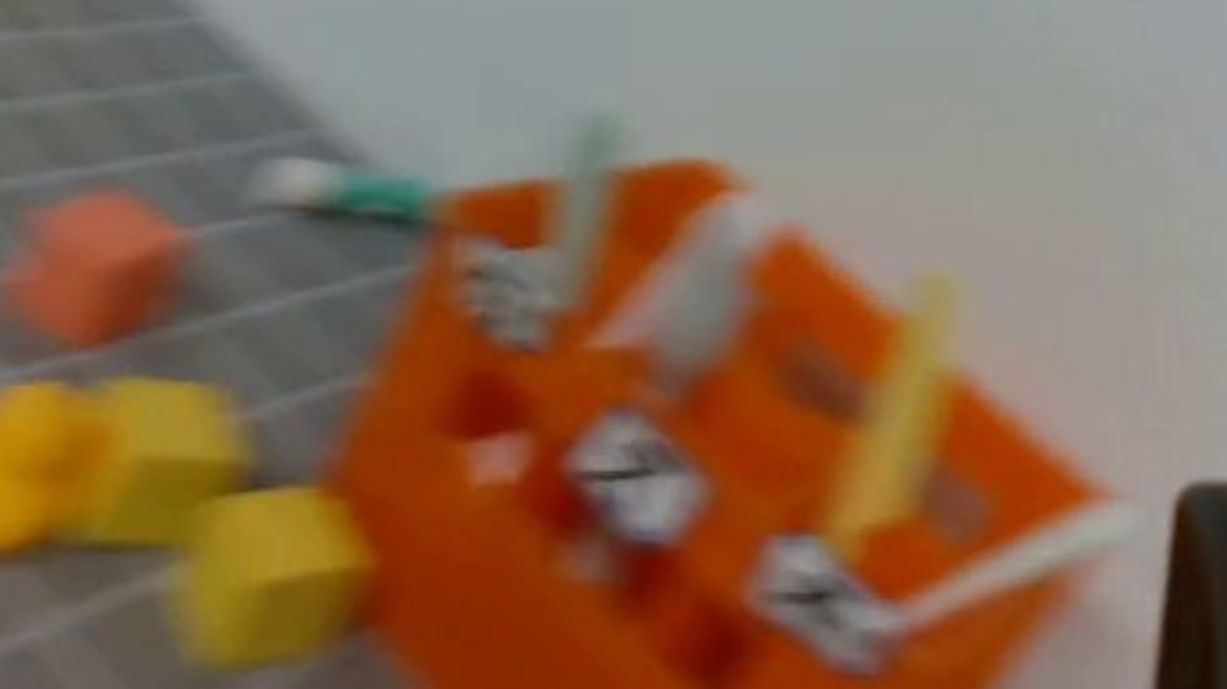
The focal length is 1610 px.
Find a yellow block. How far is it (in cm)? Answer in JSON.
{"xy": [270, 581], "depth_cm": 45.1}
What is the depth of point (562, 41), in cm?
68.4
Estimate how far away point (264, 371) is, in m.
0.57
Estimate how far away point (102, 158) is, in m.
0.64
